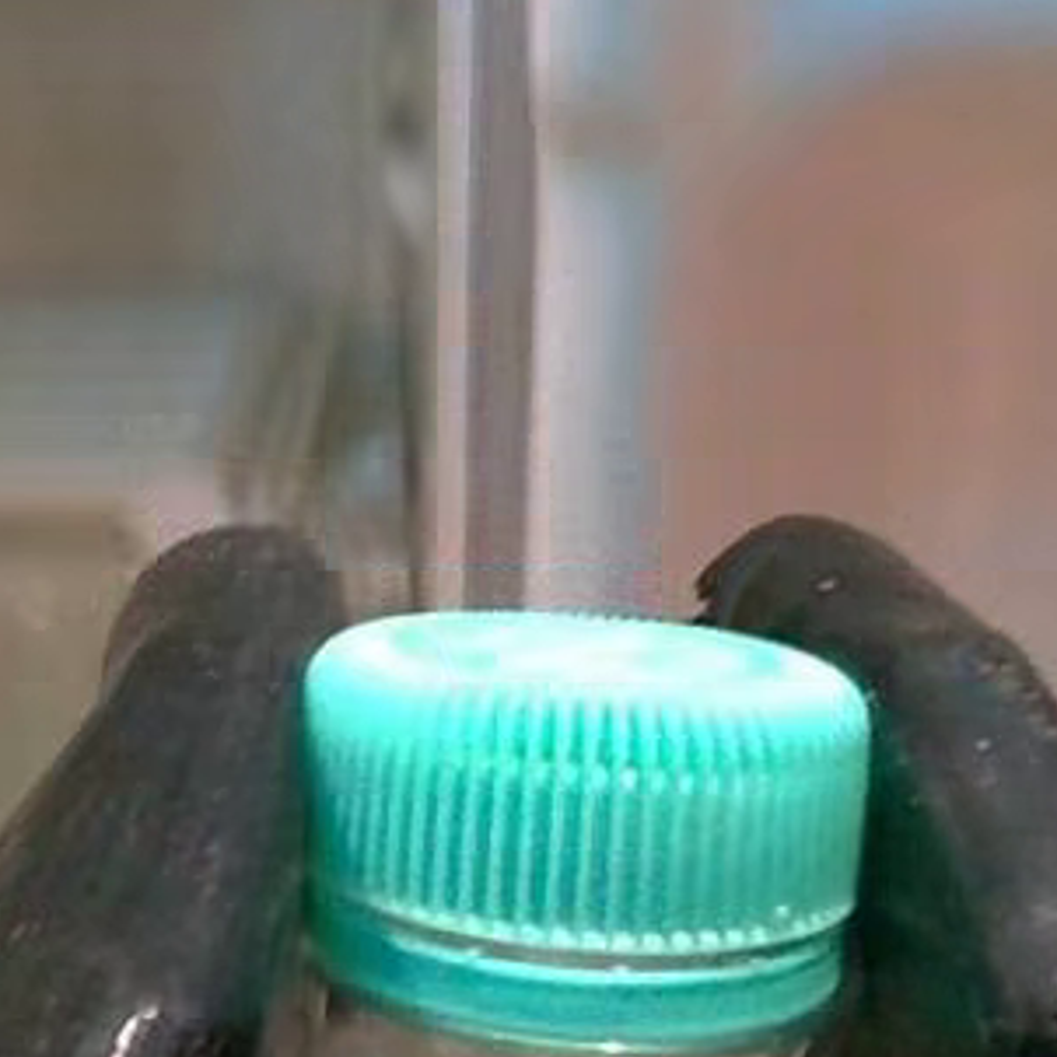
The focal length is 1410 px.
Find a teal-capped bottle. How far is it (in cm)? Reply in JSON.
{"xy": [579, 831], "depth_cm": 6.5}
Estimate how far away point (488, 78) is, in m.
0.257
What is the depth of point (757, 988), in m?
0.067
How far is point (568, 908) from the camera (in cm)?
6.5
